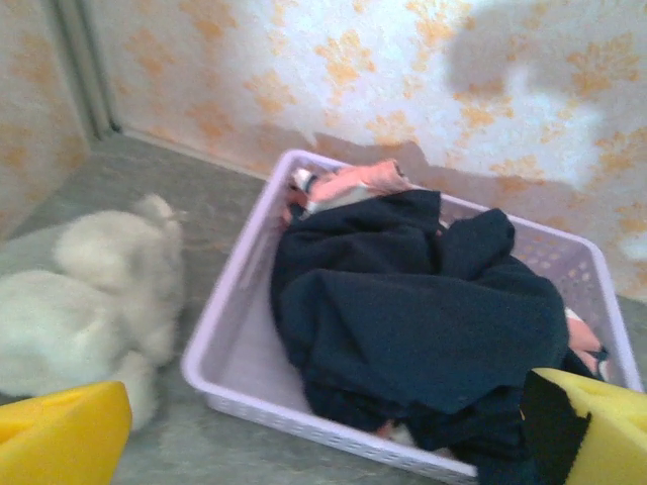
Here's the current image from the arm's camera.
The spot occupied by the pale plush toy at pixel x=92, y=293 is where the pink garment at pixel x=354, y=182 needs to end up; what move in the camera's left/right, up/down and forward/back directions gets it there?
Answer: Left by 0.17m; down by 0.09m; back by 0.14m.
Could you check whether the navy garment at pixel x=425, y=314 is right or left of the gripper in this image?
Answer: Right.
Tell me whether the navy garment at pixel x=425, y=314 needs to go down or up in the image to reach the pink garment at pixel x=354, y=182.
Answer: Up.
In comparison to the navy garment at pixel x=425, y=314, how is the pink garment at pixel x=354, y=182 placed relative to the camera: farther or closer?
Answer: Farther.
